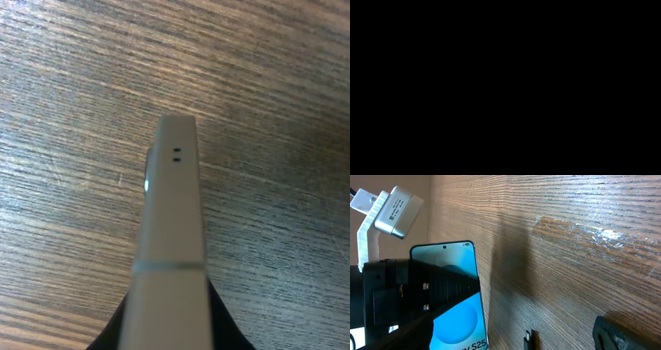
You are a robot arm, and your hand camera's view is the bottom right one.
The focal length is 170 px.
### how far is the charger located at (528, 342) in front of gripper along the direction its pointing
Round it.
3 centimeters

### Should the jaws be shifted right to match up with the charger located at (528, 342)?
yes

